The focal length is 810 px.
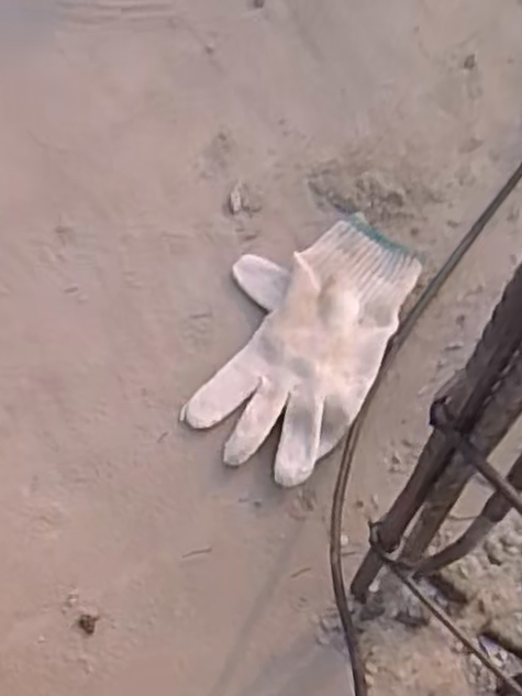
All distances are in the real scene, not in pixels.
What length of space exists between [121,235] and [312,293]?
0.169m

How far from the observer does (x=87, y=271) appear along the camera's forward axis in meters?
0.683

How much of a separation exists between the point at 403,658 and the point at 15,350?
1.237 feet

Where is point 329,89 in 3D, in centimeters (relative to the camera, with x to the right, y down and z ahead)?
(5.6, -21.5, 75.4)

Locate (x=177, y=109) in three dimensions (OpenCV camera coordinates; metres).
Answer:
(-0.076, -0.204, 0.760)

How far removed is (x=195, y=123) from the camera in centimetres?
74.8

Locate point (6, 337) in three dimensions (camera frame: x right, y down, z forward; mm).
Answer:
(-205, -7, 651)

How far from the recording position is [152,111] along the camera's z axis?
29.98 inches

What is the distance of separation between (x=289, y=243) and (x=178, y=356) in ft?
0.417

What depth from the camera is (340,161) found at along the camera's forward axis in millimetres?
713

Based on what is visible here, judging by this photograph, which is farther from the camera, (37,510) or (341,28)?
(341,28)

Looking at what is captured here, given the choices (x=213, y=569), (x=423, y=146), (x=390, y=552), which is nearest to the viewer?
(x=390, y=552)

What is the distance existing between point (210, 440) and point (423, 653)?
0.706 feet

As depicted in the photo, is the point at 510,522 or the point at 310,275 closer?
the point at 510,522

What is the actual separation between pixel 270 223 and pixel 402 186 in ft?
0.360

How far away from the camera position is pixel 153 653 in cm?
54.0

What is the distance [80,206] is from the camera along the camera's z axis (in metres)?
0.711

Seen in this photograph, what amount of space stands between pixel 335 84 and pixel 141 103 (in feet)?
0.561

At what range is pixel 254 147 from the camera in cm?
72.6

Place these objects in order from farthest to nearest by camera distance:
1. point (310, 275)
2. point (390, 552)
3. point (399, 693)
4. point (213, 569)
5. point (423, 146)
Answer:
point (423, 146) > point (310, 275) > point (213, 569) > point (399, 693) > point (390, 552)

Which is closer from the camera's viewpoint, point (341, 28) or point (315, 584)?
point (315, 584)

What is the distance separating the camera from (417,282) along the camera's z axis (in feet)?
2.126

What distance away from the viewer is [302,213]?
2.269 ft
